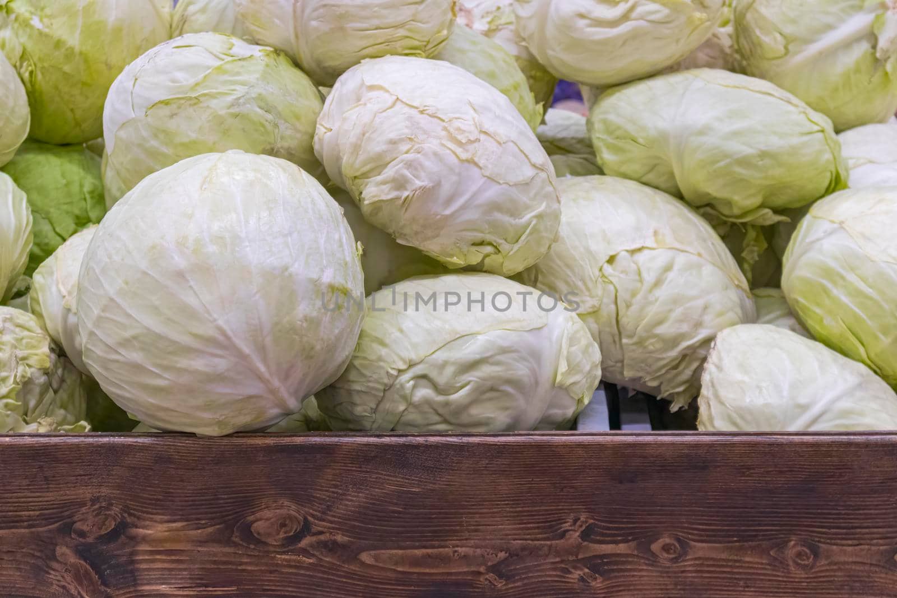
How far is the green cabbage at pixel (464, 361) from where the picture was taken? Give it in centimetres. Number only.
71.8
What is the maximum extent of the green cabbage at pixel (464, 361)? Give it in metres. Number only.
0.195
